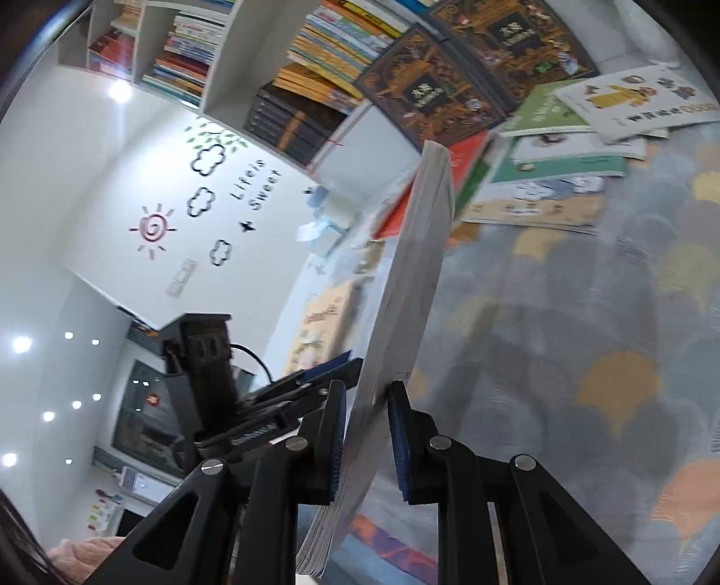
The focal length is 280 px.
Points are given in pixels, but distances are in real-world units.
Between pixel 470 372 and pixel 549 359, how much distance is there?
0.224 ft

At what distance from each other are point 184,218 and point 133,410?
162.88 inches

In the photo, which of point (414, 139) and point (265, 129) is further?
point (265, 129)

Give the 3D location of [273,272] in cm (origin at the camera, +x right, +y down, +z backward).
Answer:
(-60.5, -31.6, -178.4)

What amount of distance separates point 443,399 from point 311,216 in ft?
6.55

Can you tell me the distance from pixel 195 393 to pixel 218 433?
3.7 centimetres

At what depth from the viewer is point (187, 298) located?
1467 mm

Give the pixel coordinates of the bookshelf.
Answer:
(225, 50)

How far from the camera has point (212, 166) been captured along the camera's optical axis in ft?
5.24

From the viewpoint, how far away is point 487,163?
1.045 feet

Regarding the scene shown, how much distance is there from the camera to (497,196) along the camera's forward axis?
0.26 m

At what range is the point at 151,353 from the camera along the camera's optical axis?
379.4 centimetres

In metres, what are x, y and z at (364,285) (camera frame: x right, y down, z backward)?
(0.002, -0.055, -0.447)

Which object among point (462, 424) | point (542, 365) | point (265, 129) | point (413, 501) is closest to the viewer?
point (413, 501)

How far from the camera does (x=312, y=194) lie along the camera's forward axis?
2.208ft

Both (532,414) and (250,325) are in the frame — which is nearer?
(532,414)

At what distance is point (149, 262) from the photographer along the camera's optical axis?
4.373ft

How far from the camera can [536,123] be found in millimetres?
216
